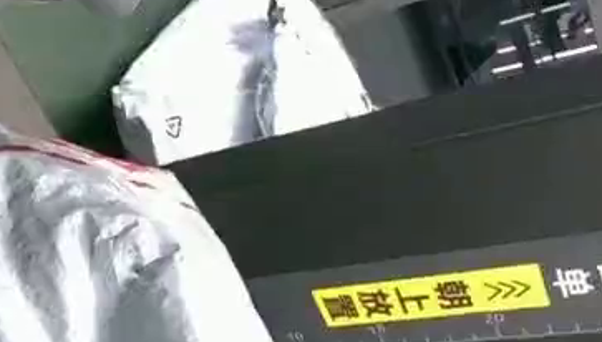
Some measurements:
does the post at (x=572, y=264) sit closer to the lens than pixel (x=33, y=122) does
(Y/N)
Y.
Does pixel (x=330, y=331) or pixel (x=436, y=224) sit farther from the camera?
Pixel (x=330, y=331).
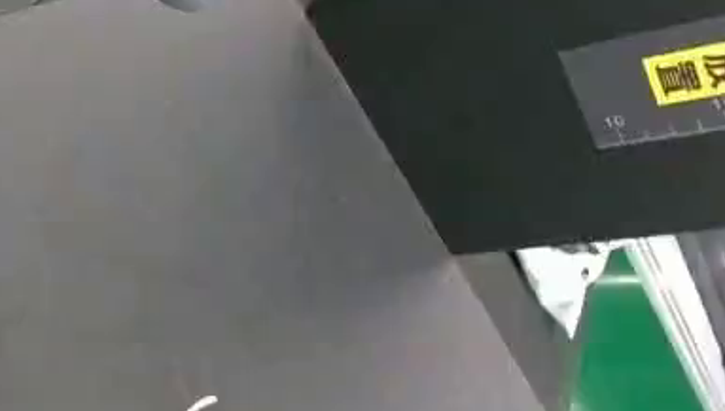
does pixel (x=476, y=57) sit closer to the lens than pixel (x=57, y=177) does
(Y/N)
N.
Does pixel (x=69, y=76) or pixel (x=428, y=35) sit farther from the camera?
Pixel (x=428, y=35).
